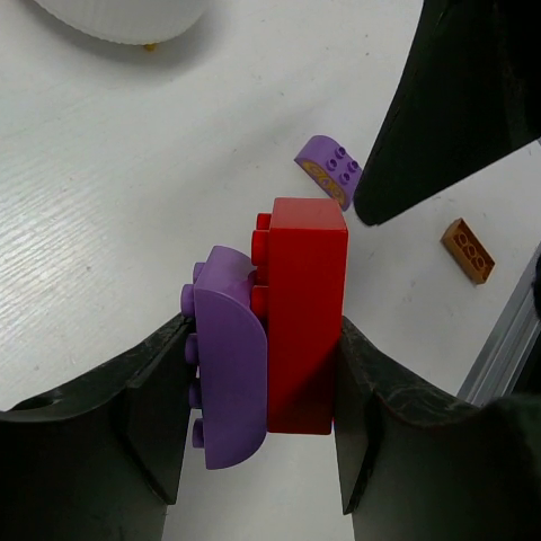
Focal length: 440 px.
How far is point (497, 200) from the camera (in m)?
0.507
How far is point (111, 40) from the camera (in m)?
0.287
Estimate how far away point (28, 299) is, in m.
0.254
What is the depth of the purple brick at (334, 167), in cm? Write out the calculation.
Physical size ≈ 3.6 cm
Edge pixels: (318, 184), (348, 154)
Size in pixels = √((348 - 318)² + (184 - 154)²) = 42 px
Depth = focal length · physical size / size in pixels = 440 · 3.6 / 42 = 37.7 cm
